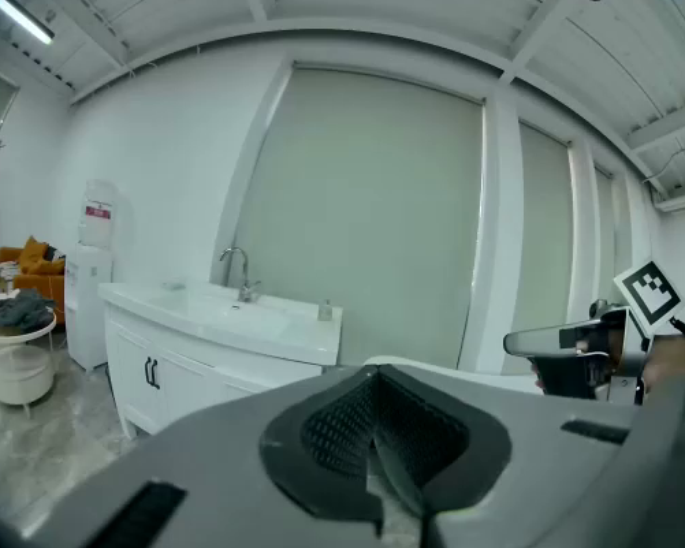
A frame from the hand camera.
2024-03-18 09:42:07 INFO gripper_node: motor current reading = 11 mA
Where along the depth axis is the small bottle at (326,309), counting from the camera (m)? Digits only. 1.008
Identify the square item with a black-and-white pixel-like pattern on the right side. It is a printed fiducial marker, the kind used for visual tracking.
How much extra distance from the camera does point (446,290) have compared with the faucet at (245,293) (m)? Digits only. 0.197
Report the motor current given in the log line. 11 mA
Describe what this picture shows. A wide-angle view from a gripper shows a white room with a sink cabinet, tall windows with blinds drawn, a water dispenser, and another gripper device at the right.
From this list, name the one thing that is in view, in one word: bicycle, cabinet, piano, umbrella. Cabinet
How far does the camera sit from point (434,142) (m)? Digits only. 1.208
